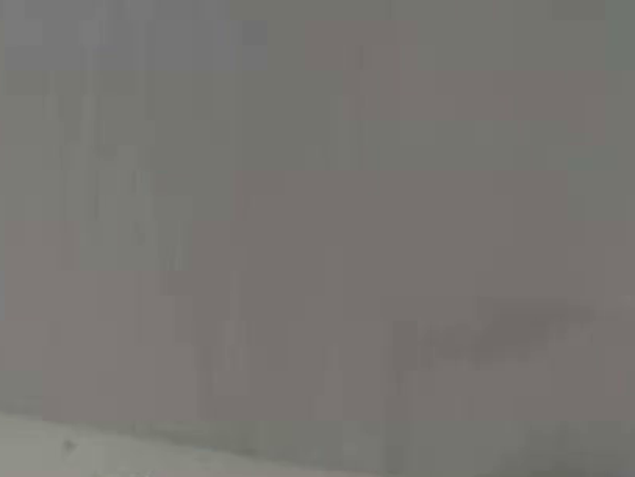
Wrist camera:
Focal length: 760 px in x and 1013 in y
| the point at (407, 58) camera depth | 495 millimetres |
| deeper of the point at (32, 260) and the point at (477, 0) | the point at (32, 260) |
| viewer distance to the point at (352, 368) | 529 millimetres |
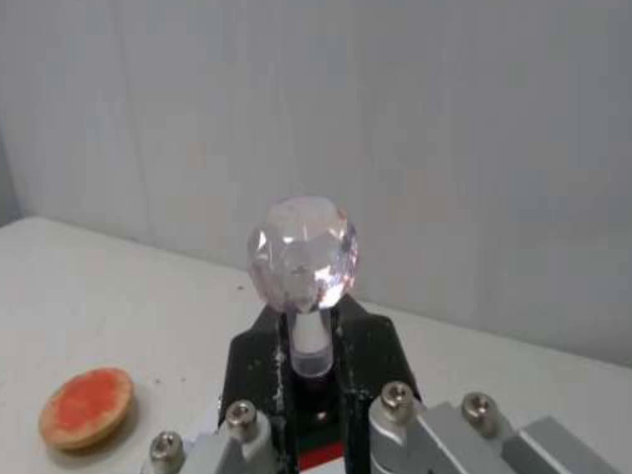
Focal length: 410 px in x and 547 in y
| the point at (173, 346) camera depth | 370 millimetres |
| deeper of the point at (28, 163) and the point at (352, 129) | the point at (28, 163) |
| viewer distance to the point at (148, 57) | 453 millimetres |
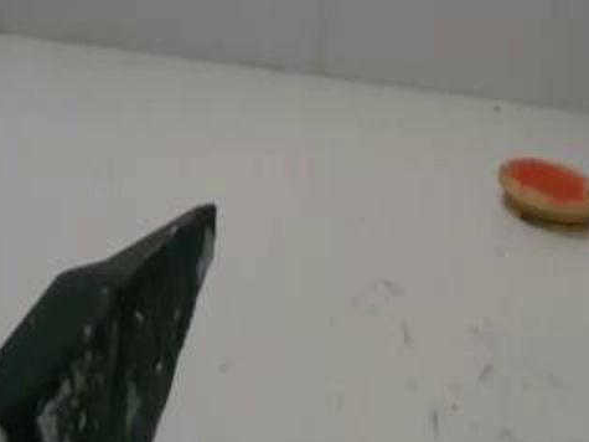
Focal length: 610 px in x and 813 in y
| the point at (296, 127) camera depth | 440 millimetres |
| deeper of the point at (313, 206) and the point at (310, 370) | the point at (313, 206) |
| viewer distance to the point at (532, 180) | 348 millimetres |
